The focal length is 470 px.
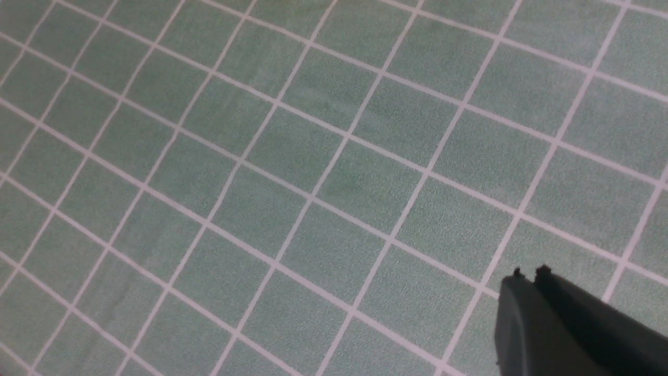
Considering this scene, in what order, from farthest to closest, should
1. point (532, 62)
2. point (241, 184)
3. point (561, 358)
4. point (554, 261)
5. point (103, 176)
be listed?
point (103, 176), point (241, 184), point (532, 62), point (554, 261), point (561, 358)

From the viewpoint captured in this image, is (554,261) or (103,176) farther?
(103,176)

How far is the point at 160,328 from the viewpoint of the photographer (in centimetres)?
25.6

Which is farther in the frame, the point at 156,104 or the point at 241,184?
the point at 156,104

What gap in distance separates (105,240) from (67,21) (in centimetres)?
16.4

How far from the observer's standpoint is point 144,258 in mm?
269

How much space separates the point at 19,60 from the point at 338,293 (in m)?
0.281

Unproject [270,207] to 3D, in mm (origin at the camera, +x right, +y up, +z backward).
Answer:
(-40, -6, -259)

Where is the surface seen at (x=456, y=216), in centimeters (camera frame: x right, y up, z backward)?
(5.6, -1.0, -23.3)

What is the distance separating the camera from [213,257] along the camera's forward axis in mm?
259

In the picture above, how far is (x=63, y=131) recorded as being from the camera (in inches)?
12.03

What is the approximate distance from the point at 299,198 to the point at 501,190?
0.104 m

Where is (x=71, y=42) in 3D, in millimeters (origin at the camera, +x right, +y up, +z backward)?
(-185, 105, -323)

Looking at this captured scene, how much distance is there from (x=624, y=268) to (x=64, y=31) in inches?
14.45

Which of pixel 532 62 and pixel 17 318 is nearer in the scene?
pixel 532 62

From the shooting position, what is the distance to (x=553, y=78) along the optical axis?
23.9cm

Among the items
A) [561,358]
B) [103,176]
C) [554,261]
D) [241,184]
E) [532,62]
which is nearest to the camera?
[561,358]

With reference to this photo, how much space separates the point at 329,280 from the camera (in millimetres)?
240

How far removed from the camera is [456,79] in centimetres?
25.1

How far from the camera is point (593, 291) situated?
0.211 m

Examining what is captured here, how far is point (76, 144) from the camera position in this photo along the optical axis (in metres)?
0.300

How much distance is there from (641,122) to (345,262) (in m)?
0.156

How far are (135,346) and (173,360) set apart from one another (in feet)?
0.079
